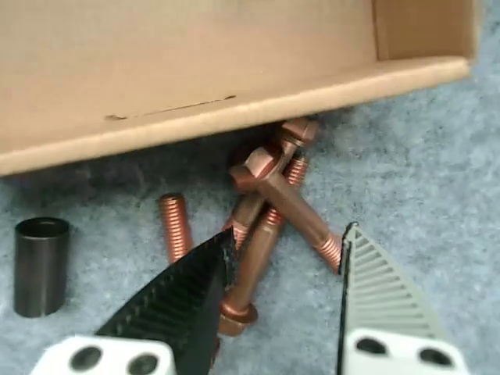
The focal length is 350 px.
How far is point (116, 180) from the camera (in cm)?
13.4
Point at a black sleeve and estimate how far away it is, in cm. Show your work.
Position in the image: (41, 266)
Endpoints: (39, 316), (43, 217)
Size in pixels = √((43 − 39)² + (316 − 217)²) = 99 px
True size ≈ 3.7 cm
Depth = focal length × true size ÷ size in pixels = 350 × 3.7 ÷ 99 = 13.1 cm
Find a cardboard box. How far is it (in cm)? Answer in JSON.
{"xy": [195, 62], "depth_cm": 12.2}
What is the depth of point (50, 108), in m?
0.124
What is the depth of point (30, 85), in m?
0.122
